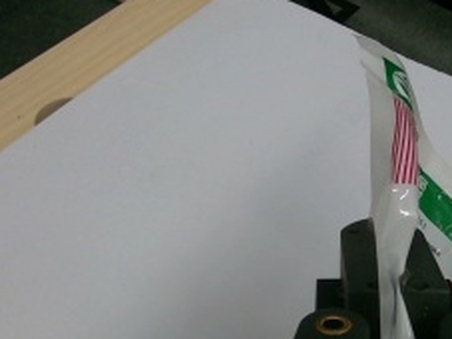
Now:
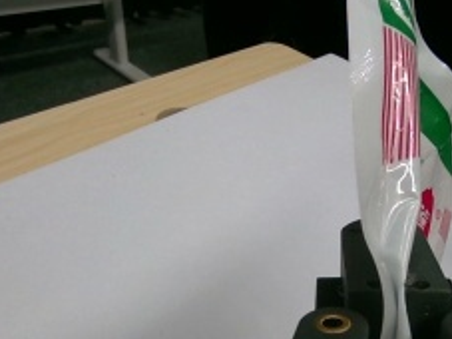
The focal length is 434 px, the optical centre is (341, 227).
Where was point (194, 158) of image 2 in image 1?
[66, 177]
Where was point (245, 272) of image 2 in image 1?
[112, 316]
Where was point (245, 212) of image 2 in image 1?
[117, 240]
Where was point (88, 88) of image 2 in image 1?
[59, 8]
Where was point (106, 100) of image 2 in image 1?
out of view
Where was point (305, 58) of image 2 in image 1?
out of view
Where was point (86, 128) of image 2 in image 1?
out of view
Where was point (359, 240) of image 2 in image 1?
on the gripper
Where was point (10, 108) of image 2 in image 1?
out of view
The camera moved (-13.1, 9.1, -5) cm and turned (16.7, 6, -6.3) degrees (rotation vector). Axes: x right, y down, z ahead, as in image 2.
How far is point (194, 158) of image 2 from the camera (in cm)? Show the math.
Match in image 1: (66, 177)
Lens distortion: small
With the camera's turn undone = (66, 177) rotated by (-16.7, -6, 6.3) degrees = (-1, 270)
Parallax in x = -1 − 194 = -195 px
Pixels from centre = -1 − 341 = -342 px
Depth = (focal length × move right − pixels from centre × move ahead) ÷ parallax = (434 × (-13.1) − (-342) × (-5)) ÷ (-195) = (-5685.4 − 1710) ÷ (-195) = -7395.4 ÷ (-195) = 37.9 cm
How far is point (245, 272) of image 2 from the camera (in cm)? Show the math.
Match in image 1: (112, 316)
Lens distortion: small
With the camera's turn undone = (112, 316) rotated by (-16.7, -6, 6.3) degrees = (3, 438)
Parallax in x = 3 − 245 = -242 px
Pixels from centre = 3 − 341 = -338 px
Depth = (focal length × move right − pixels from centre × move ahead) ÷ parallax = (434 × (-13.1) − (-338) × (-5)) ÷ (-242) = (-5685.4 − 1690) ÷ (-242) = -7375.4 ÷ (-242) = 30.5 cm
